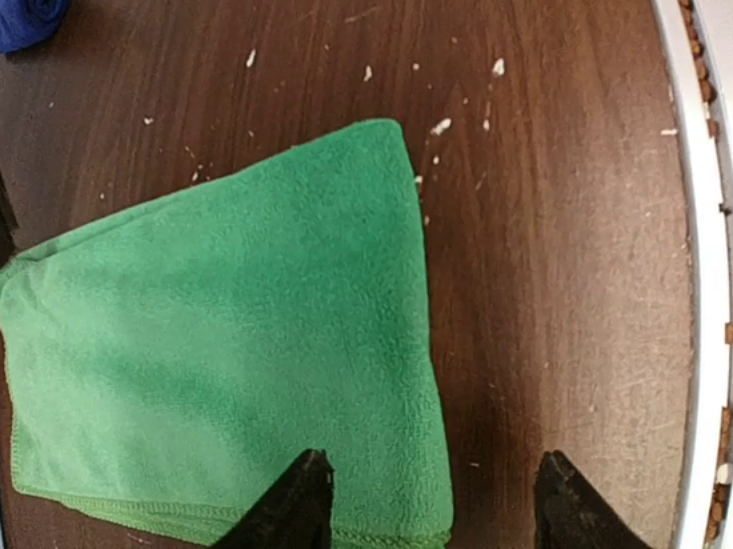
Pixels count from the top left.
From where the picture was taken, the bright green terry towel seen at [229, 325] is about 158 mm away.
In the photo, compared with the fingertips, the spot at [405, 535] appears lower.
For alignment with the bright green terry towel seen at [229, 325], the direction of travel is left.
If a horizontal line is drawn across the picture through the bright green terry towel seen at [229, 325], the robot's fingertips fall below it.
